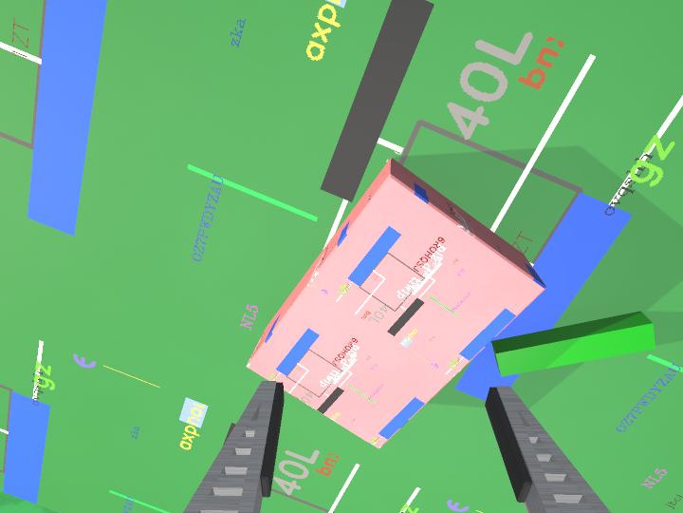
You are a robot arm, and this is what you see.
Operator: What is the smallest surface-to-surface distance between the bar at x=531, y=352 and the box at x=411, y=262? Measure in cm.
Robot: 1.9 centimetres.
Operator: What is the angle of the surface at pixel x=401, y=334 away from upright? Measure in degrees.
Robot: 90 degrees.
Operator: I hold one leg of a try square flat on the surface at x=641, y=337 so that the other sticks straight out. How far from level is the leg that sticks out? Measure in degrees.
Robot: 90 degrees.
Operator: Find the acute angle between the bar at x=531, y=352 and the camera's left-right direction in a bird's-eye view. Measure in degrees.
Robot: 18 degrees.
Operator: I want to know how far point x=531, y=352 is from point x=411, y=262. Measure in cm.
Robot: 8.0 centimetres.
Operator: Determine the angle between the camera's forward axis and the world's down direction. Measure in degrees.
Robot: 24 degrees.
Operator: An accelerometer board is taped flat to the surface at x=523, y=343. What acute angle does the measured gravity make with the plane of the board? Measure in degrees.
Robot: 1 degree.
